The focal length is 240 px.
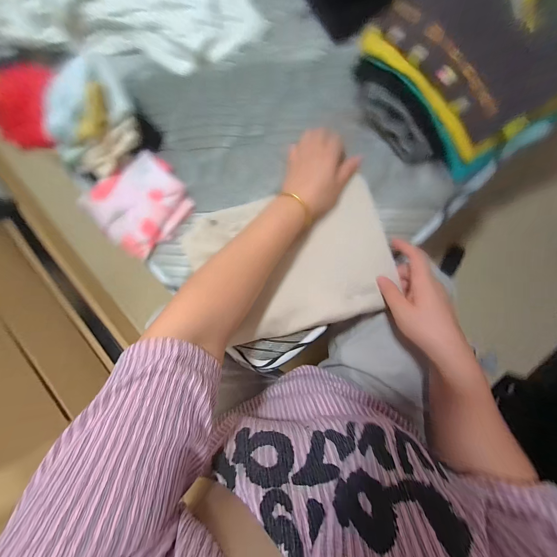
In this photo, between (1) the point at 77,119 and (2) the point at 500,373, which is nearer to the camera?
(1) the point at 77,119

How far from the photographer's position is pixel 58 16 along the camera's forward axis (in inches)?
17.32

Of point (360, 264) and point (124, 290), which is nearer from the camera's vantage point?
point (360, 264)

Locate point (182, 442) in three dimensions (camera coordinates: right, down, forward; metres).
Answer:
(-0.079, 0.134, 0.194)

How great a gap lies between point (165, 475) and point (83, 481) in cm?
5.1

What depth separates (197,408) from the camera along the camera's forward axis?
0.219 meters

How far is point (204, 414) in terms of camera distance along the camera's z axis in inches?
8.74

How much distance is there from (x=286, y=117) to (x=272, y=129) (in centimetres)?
3.3

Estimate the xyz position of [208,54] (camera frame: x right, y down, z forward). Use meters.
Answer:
(-0.133, -0.425, 0.449)

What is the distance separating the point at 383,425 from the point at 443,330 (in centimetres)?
13.3

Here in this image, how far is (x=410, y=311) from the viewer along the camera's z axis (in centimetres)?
30.9

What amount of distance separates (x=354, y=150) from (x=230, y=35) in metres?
0.330

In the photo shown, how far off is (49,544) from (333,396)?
12.05 inches

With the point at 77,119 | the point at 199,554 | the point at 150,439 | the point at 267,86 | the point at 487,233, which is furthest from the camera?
the point at 487,233

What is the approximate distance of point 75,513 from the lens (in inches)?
5.63

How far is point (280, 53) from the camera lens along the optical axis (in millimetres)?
453

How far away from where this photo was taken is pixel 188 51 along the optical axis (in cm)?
44.9

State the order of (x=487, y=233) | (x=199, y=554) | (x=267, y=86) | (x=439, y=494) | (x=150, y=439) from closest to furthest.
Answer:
(x=199, y=554) → (x=150, y=439) → (x=439, y=494) → (x=267, y=86) → (x=487, y=233)

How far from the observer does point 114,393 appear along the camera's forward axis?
196mm

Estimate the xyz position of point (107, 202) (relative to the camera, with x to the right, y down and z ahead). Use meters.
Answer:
(-0.292, -0.129, 0.405)

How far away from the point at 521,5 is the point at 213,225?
0.528 metres

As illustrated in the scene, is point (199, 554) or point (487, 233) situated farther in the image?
point (487, 233)

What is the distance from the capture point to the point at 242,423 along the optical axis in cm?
29.2
